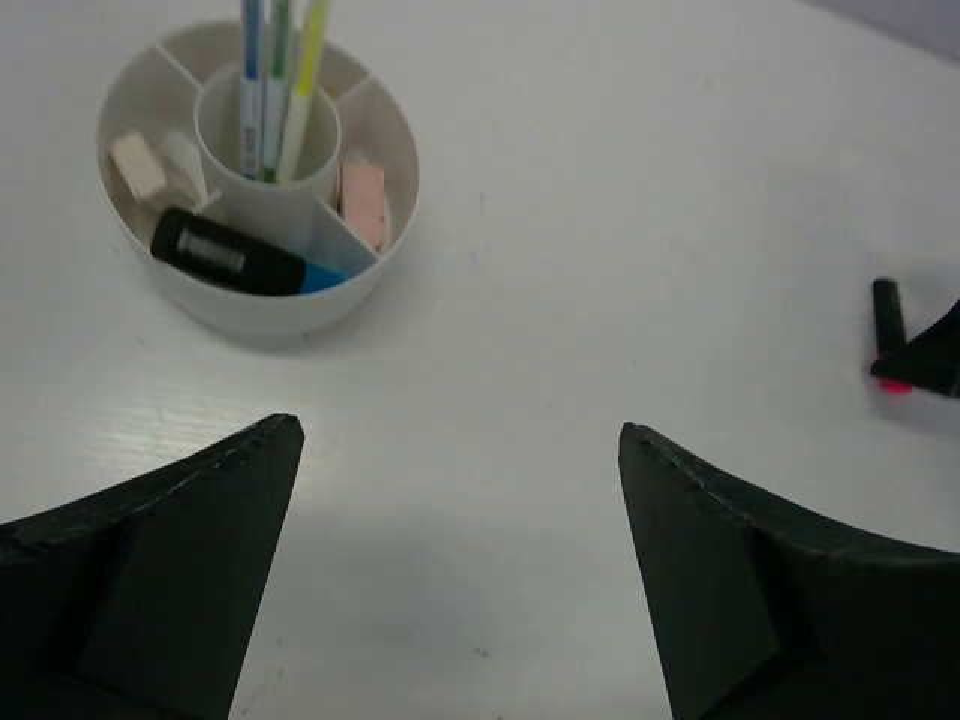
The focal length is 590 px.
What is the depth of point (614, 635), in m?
0.385
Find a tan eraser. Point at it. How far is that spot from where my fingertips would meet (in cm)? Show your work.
Where the fingertips would meet: at (456, 431), depth ≈ 14.9 cm
Tan eraser: at (362, 180), depth ≈ 31.9 cm
Forward = object depth − fingertip depth = 31.9 − 14.9 = 17.0 cm
Right of the fingertips ≈ -5.8 cm
Down from the fingertips ≈ -11.7 cm
Distance = √(forward² + right² + down²) = √(17.0² + (-5.8)² + (-11.7)²) = 21.4 cm
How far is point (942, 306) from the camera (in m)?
0.564
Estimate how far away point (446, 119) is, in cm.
42.5
